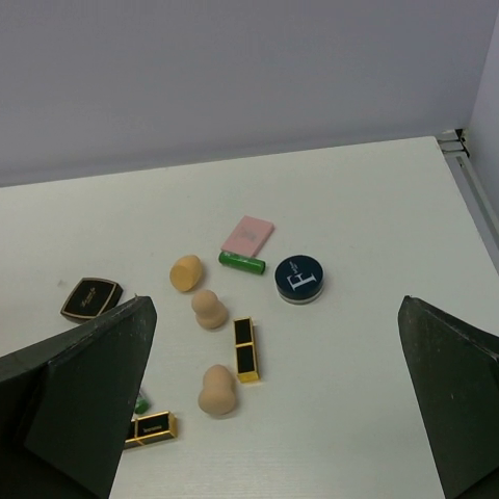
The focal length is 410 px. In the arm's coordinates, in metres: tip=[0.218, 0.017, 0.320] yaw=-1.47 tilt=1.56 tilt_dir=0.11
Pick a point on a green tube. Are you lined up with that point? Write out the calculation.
Green tube: pixel (246, 264)
Where the gripper would land if it went straight down: (322, 484)
Gap right in the picture ~ -0.086 m
Gap up in the picture ~ 0.270 m
Picture right, in the arm's axes = (cos(yaw), sin(yaw)) = (cos(-1.47), sin(-1.47)) = (0.101, -0.995)
Picture up, in the arm's axes = (-sin(yaw), cos(yaw)) = (0.995, 0.101)
Move = gap right * picture right + gap up * picture up = -0.086 * (0.101, -0.995) + 0.270 * (0.995, 0.101) = (0.260, 0.113) m
Goal = tip + move = (0.218, 0.017) + (0.260, 0.113) = (0.478, 0.130) m
Length of the move = sqrt(0.260**2 + 0.113**2) = 0.283 m
Lined up (within 0.02 m)? 0.283 >= 0.02, so no
